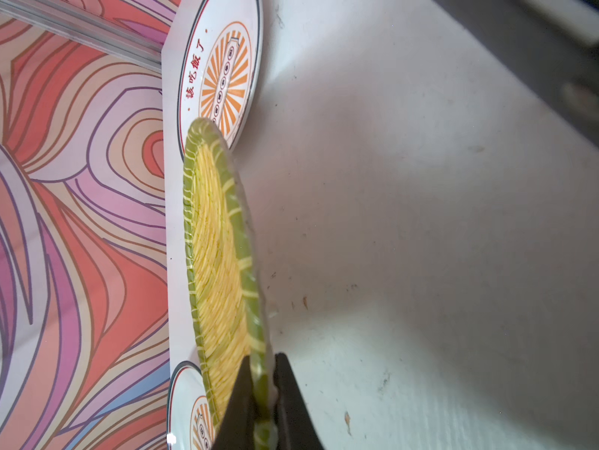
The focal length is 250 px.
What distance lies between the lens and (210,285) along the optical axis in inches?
6.99

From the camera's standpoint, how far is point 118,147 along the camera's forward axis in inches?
16.11

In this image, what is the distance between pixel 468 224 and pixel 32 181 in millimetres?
516

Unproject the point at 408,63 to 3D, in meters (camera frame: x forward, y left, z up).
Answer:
(0.127, -0.049, 0.071)

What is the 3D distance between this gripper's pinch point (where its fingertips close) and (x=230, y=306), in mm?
59

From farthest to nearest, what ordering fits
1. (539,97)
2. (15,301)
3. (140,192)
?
1. (140,192)
2. (15,301)
3. (539,97)

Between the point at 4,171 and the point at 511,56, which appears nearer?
the point at 511,56

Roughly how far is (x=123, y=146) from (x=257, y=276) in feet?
1.599

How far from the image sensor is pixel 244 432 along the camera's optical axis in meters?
0.058

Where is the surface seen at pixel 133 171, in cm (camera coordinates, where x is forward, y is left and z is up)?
(42.3, 30.6, 9.2)

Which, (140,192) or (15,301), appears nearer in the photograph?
(15,301)

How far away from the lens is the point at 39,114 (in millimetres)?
337

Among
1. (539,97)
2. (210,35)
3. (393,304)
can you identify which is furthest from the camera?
(210,35)

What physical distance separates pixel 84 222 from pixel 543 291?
0.503 meters

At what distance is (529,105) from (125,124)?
53.3 centimetres

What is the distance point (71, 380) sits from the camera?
0.325 meters

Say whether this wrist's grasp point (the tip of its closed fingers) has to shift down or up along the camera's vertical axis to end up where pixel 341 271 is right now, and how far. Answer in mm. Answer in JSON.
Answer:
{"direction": "up", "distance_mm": 25}

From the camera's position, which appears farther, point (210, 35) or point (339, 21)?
point (210, 35)

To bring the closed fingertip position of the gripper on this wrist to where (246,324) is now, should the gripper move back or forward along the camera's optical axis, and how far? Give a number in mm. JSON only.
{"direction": "back", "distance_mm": 23}

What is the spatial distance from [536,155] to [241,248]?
0.103 m

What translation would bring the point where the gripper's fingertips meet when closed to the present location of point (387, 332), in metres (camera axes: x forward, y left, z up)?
(0.038, -0.058, 0.001)

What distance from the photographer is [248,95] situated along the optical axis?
20.8 centimetres

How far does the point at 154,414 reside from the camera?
1.292 ft

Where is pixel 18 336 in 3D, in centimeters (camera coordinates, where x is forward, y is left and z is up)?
(29.1, 38.6, -14.4)

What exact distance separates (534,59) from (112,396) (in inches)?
21.51

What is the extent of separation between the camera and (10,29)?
32.5cm

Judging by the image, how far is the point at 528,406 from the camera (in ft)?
0.322
